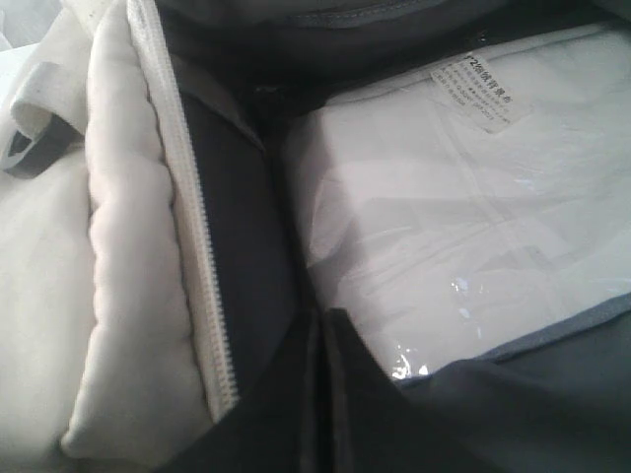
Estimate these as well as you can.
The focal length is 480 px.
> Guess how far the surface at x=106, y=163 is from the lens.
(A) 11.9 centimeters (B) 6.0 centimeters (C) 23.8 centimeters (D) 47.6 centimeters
(A)
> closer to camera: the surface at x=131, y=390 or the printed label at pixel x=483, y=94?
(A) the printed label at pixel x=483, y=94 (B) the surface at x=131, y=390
(B)
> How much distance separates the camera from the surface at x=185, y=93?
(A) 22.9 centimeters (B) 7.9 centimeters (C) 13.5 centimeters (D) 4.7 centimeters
(A)
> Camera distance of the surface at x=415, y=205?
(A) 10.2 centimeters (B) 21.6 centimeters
(B)
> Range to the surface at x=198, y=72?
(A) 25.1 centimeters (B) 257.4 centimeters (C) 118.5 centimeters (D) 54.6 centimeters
(A)
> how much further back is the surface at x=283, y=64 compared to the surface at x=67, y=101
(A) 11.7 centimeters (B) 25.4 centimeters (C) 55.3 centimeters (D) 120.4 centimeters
(A)
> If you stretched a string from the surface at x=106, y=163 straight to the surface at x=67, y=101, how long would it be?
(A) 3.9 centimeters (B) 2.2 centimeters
(A)
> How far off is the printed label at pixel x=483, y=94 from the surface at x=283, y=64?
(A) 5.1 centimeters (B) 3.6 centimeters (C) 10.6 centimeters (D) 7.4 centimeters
(C)
